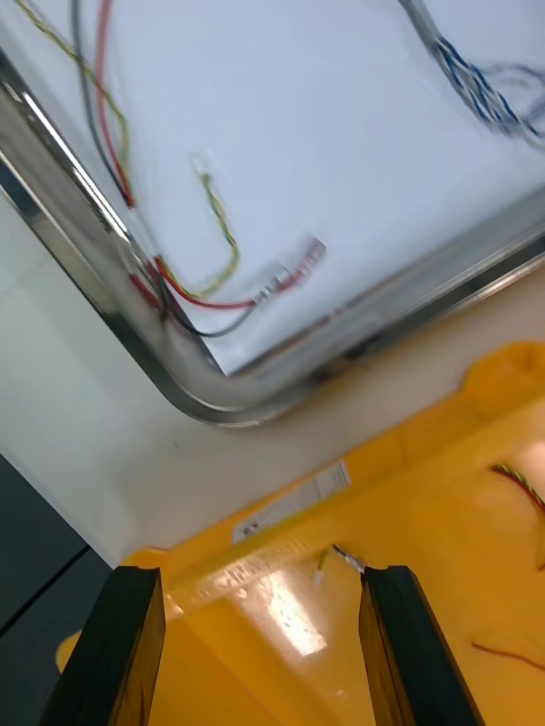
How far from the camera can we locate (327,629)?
0.961 feet

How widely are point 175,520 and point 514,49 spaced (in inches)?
11.45

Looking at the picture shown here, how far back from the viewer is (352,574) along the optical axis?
27.5 cm

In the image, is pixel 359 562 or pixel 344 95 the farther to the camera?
pixel 359 562

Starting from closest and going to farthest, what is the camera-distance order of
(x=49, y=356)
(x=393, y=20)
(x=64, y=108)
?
1. (x=393, y=20)
2. (x=64, y=108)
3. (x=49, y=356)

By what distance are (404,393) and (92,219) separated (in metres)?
0.18

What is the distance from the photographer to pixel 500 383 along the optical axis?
0.21 metres

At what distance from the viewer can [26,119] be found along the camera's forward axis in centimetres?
19.9

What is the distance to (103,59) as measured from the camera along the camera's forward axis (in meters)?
0.19

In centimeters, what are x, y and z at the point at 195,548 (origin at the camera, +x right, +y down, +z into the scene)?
(-3.9, 10.9, 26.1)

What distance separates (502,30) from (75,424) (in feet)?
0.92

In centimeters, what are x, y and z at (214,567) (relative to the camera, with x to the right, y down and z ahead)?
(-2.2, 9.4, 20.4)

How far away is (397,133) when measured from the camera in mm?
189

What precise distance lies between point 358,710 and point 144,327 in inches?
12.24

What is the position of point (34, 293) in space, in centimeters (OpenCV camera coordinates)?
(-12.2, -3.7, 23.8)

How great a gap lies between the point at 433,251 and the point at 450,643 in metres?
0.25

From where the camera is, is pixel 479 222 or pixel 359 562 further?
pixel 359 562

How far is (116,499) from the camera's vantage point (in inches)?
11.07

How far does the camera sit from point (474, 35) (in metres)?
0.17

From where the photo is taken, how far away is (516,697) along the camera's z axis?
29.4 centimetres

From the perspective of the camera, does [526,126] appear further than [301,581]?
No

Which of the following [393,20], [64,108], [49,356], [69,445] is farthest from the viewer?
[69,445]

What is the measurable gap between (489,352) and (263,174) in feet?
0.46
